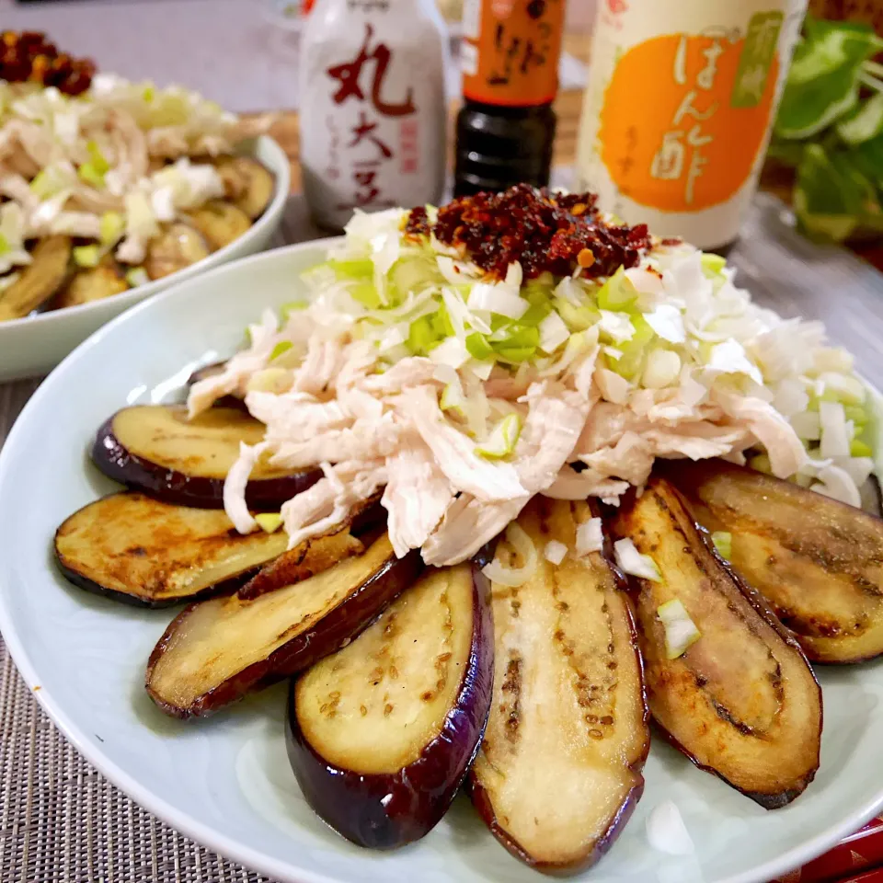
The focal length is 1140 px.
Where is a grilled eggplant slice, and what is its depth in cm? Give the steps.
Position in the image: (561, 704)
Edges: (558, 869), (564, 502)
Size in the image = sqrt((564 - 558)^2 + (869 - 502)^2) = 367 px
Physical size ≈ 8.5 cm
Distance from the camera = focal length * physical size / size in the image = 1140 * 8.5 / 367 = 26.4 cm
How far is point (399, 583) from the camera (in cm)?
28.6
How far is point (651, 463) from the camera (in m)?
0.313
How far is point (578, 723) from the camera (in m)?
0.263
